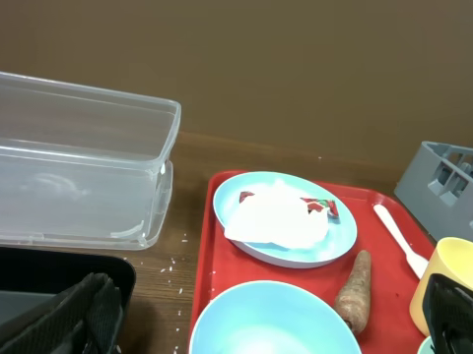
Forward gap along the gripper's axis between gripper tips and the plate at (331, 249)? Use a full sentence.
Moving straight along its axis, the tool tip reaches the level of the plate at (331, 249) after 23.6 centimeters.

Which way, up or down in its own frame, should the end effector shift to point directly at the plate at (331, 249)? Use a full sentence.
In the gripper's own frame, pointing straight at the plate at (331, 249) requires the gripper to move down.

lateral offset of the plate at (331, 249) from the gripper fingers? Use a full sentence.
The left/right displacement of the plate at (331, 249) relative to the tool tip is 7.2 centimeters right.

